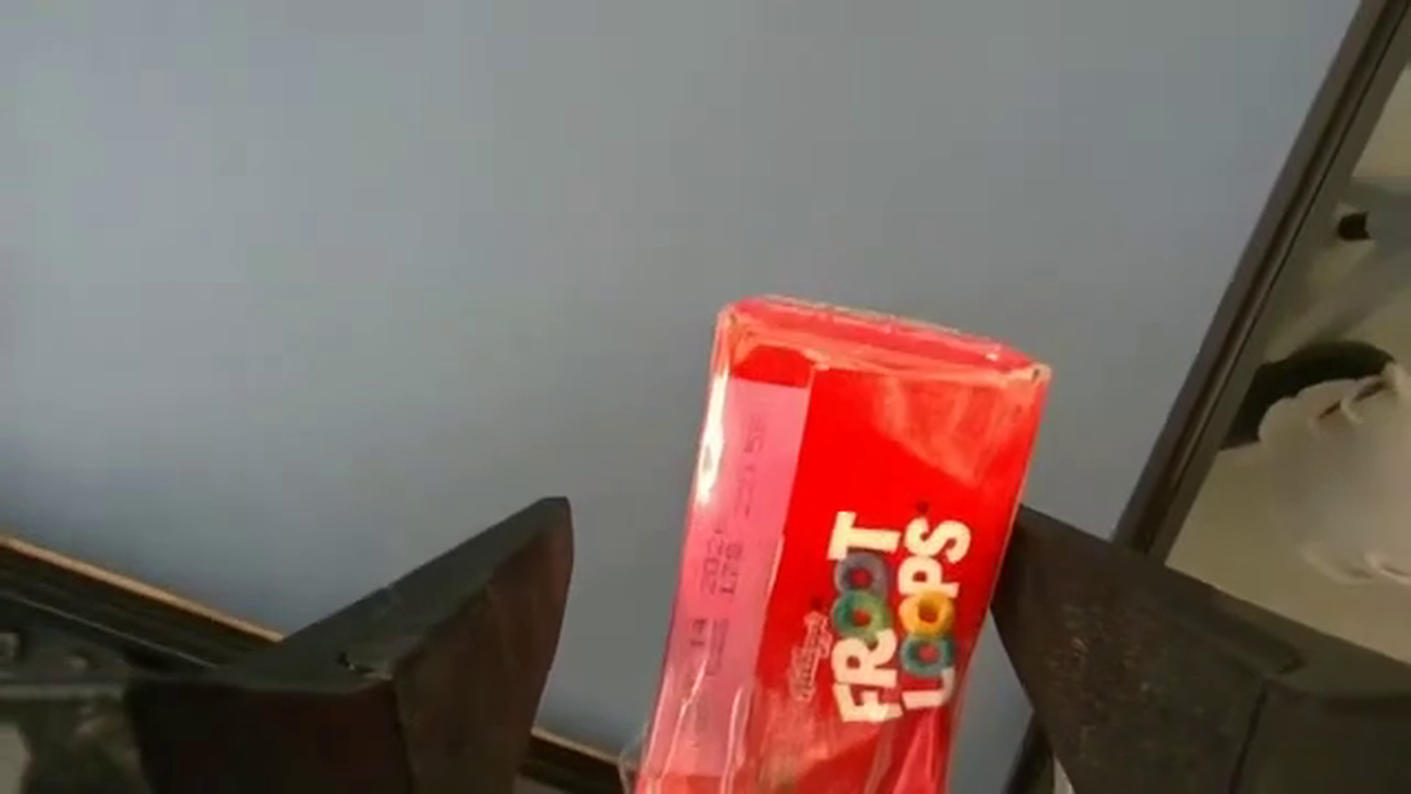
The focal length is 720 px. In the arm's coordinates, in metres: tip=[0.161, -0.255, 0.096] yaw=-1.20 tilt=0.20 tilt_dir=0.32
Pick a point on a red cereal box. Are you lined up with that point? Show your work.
Red cereal box: pixel (869, 431)
Spot straight below the gripper: (777, 528)
Error right in the picture ≈ 0.009 m
Error up in the picture ≈ 0.019 m
Picture right, in the arm's axes = (cos(yaw), sin(yaw)) = (cos(-1.20), sin(-1.20)) = (0.362, -0.932)
Picture up, in the arm's axes = (-sin(yaw), cos(yaw)) = (0.932, 0.362)
Move = error right × picture right + error up × picture up = 0.009 × (0.362, -0.932) + 0.019 × (0.932, 0.362) = (0.021, -0.002) m
New position = tip + move = (0.161, -0.255) + (0.021, -0.002) = (0.182, -0.257) m
Distance to move = √(0.021² + (-0.002)²) = 0.021 m
Lined up (within 0.02 m)? 0.021 ≥ 0.02, so no
